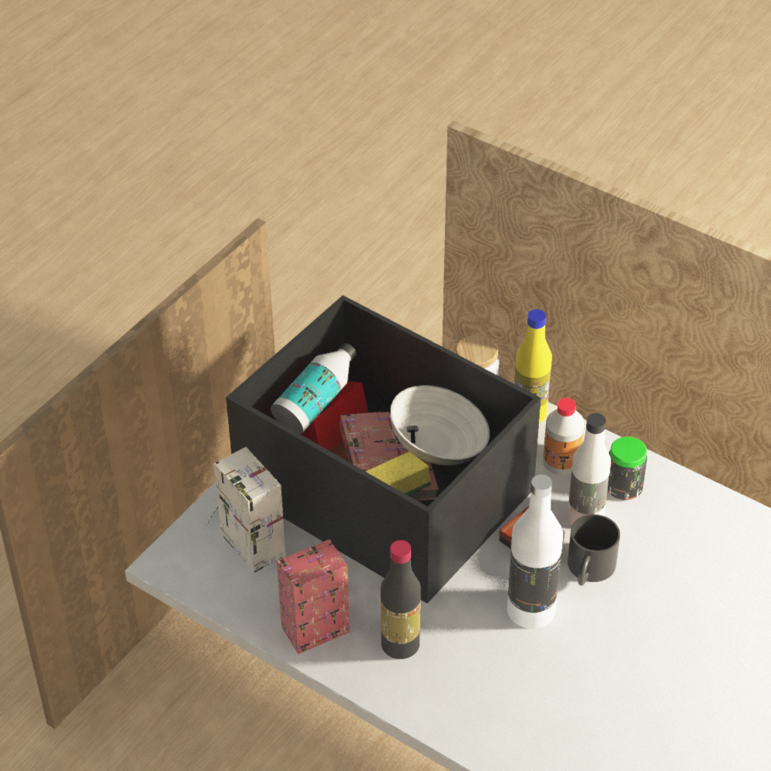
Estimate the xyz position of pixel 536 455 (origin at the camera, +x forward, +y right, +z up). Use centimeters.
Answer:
(299.2, 24.7, -11.4)

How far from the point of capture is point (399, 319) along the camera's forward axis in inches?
169.42

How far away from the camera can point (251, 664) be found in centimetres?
361.0

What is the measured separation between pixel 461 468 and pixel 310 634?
44.5 cm

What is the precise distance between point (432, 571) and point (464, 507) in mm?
112

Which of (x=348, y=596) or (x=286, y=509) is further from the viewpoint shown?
(x=286, y=509)

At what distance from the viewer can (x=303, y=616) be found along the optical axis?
2760 millimetres

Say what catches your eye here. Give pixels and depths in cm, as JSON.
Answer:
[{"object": "bottle", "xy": [400, 605], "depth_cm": 271.7}, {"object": "bowl", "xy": [439, 425], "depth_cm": 299.3}]

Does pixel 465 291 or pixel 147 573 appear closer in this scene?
pixel 147 573

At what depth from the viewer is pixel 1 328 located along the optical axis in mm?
4289

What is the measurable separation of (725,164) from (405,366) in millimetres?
1921

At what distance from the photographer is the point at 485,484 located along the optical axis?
2.865 meters

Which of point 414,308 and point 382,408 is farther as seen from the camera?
point 414,308

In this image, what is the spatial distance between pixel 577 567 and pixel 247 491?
53.9cm

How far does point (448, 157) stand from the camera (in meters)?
3.323

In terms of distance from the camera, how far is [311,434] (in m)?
3.005

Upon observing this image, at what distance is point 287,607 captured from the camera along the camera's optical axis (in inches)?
109.27

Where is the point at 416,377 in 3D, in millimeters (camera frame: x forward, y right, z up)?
(3060, 52, 14)
